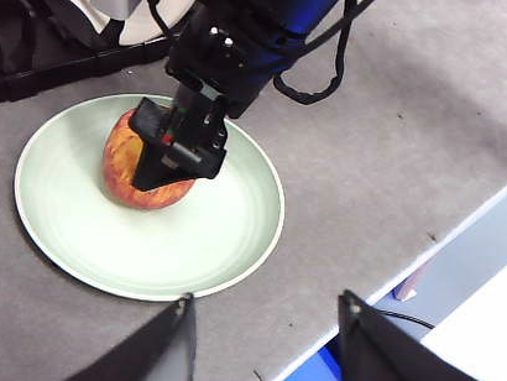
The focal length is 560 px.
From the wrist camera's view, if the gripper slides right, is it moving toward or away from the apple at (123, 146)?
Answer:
Away from
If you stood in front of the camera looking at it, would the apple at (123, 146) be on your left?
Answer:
No
